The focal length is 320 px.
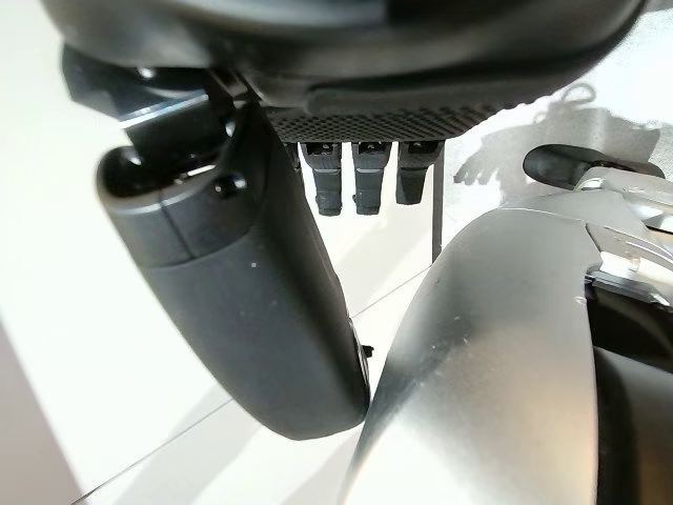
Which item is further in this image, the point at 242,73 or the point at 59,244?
the point at 59,244

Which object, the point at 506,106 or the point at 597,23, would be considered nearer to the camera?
the point at 597,23

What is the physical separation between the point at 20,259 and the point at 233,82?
25.0cm

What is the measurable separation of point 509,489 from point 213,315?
0.073 metres

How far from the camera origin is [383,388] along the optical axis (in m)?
0.101

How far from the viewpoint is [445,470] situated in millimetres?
75

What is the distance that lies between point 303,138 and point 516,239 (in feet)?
0.373

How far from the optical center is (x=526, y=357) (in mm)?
90

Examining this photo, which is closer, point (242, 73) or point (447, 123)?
point (242, 73)

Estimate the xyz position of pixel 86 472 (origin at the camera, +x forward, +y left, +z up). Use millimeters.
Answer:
(243, 195, -164)

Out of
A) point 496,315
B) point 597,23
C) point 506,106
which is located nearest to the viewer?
point 597,23

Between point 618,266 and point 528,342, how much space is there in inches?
3.90

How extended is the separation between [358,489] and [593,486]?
52mm

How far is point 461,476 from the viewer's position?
0.241 feet

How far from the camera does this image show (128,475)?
0.268m

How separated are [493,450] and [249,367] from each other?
0.196 ft

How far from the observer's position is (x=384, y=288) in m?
0.571

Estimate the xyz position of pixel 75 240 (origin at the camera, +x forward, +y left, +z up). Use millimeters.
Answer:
(232, 192, 16)

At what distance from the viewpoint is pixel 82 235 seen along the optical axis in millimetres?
235

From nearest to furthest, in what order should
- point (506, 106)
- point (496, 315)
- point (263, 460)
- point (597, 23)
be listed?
point (597, 23) → point (506, 106) → point (496, 315) → point (263, 460)

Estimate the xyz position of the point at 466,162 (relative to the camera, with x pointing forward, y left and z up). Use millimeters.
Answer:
(745, -306, 236)

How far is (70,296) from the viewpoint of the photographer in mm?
231

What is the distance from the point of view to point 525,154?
26.21 inches
